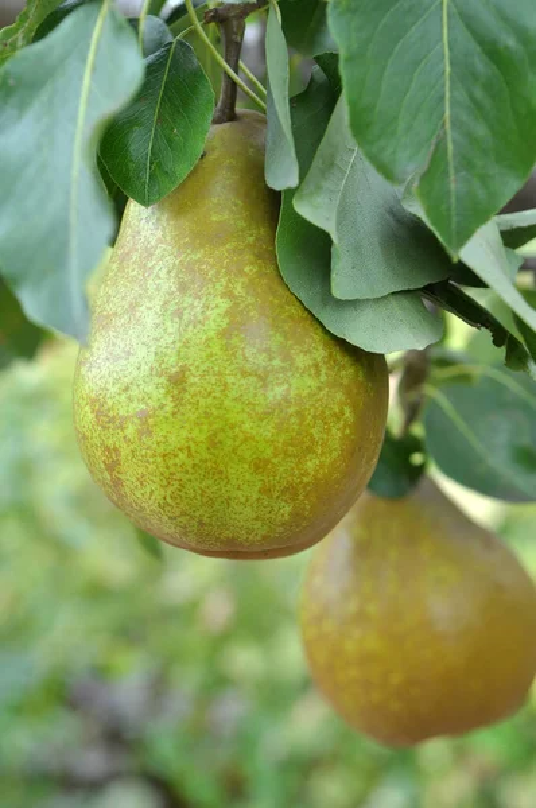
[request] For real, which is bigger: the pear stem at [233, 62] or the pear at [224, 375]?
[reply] The pear, I'd say.
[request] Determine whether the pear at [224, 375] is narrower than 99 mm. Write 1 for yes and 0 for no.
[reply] 1
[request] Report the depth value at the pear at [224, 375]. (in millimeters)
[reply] Maybe 346 mm.
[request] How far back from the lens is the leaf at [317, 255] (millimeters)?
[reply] The leaf at [317, 255] sits about 351 mm away.
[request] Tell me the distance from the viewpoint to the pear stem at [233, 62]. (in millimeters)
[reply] Maybe 386 mm.
